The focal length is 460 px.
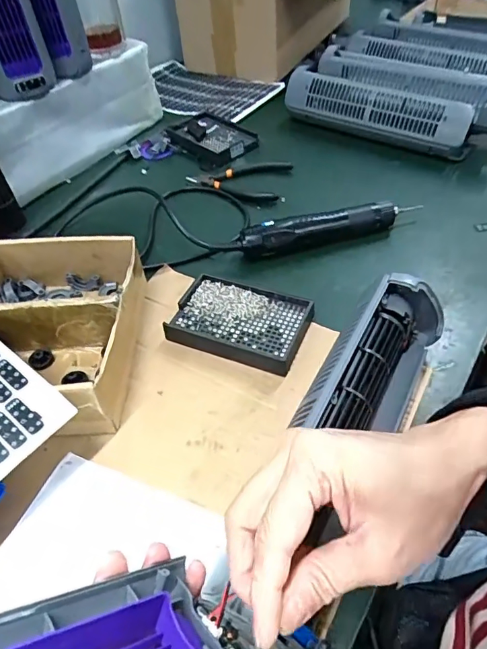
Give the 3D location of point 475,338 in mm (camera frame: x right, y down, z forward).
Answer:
(232, 14, 461)

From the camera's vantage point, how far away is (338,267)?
55.1cm

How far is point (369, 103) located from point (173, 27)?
50.8cm

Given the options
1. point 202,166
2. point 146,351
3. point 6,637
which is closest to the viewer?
point 6,637

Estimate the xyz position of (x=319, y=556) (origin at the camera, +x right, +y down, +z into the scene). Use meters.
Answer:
(0.035, 0.107, 0.211)

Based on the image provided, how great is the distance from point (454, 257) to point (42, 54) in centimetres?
59.8

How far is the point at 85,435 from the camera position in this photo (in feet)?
1.35

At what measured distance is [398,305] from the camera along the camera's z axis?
419 mm

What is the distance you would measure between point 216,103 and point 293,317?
0.58 metres

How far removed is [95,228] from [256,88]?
46.9 centimetres

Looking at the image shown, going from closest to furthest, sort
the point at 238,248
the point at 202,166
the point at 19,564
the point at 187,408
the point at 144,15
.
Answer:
the point at 19,564 < the point at 187,408 < the point at 238,248 < the point at 202,166 < the point at 144,15

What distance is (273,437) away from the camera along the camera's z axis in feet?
1.32

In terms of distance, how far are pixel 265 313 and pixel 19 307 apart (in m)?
0.24

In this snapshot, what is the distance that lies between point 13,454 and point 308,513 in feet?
0.77

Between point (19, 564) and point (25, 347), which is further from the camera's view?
point (25, 347)

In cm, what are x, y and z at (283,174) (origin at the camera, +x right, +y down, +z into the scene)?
(5.9, -22.3, 68.2)

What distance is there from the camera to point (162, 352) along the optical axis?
1.564 ft

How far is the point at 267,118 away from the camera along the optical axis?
0.79 metres

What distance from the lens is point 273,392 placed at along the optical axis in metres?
0.44

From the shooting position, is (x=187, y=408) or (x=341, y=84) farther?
(x=341, y=84)

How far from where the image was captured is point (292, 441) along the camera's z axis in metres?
0.21

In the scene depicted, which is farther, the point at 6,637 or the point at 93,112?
the point at 93,112

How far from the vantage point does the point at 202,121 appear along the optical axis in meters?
0.78
